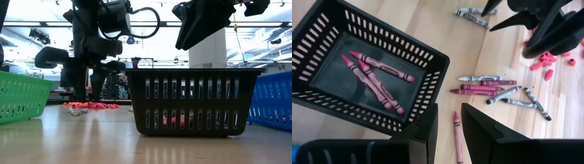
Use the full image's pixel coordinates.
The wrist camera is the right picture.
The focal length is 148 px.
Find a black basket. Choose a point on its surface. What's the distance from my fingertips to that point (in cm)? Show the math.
Where the fingertips would meet: at (451, 108), depth ≈ 10.9 cm
Black basket: at (428, 59), depth ≈ 20.3 cm
Ahead = object depth − fingertip depth = 20.3 − 10.9 = 9.4 cm
Right of the fingertips ≈ -2.2 cm
Down from the fingertips ≈ -5.1 cm
Distance = √(ahead² + right² + down²) = √(9.4² + (-2.2)² + (-5.1)²) = 10.9 cm
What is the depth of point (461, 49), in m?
0.26
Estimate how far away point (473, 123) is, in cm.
8.1
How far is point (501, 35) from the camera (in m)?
0.30
